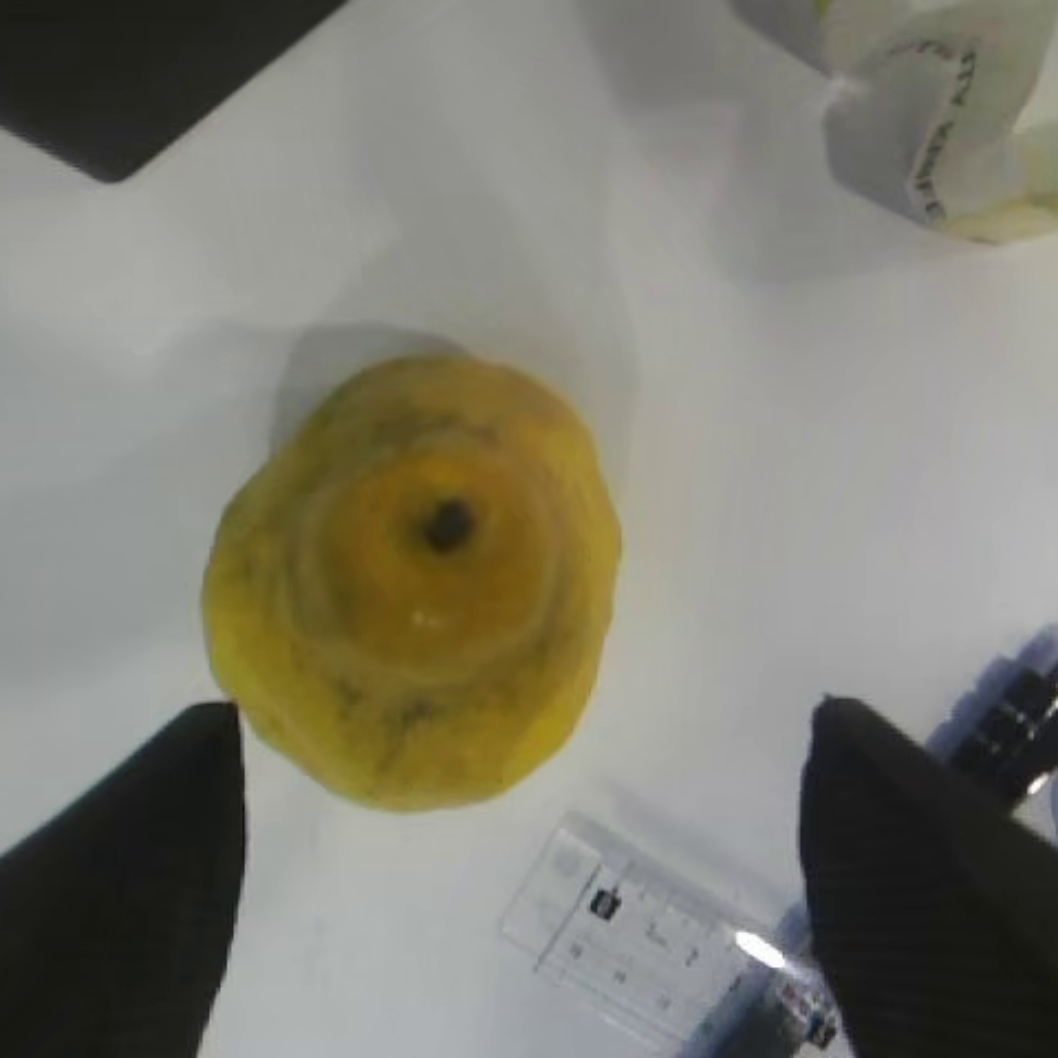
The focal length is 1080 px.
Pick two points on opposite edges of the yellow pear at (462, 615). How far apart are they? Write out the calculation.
True size ~ 6.2 cm
Opposite edges: (284, 447), (574, 722)
Apparent size = sqrt((574 - 284)**2 + (722 - 447)**2) = 400 px
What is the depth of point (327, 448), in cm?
16.1
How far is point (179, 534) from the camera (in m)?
0.209
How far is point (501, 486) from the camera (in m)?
0.130
